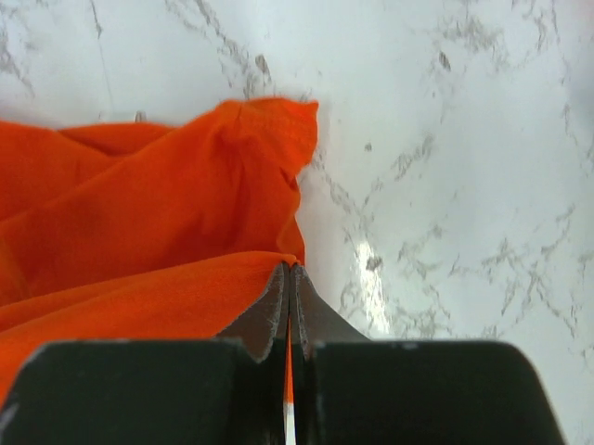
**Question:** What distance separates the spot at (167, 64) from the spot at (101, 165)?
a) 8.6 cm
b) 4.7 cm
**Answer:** a

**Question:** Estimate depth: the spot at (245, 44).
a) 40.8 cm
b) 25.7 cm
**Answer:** b

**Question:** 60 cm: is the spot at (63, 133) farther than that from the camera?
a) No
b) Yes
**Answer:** a

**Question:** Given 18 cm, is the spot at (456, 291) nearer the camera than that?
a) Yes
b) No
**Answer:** b

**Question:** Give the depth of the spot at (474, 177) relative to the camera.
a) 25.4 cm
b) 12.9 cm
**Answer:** a

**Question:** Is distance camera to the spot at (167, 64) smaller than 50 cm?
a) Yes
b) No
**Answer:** a

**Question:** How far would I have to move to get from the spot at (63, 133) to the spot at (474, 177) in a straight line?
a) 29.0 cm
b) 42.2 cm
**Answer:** a

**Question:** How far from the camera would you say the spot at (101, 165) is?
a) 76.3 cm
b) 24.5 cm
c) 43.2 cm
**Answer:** b

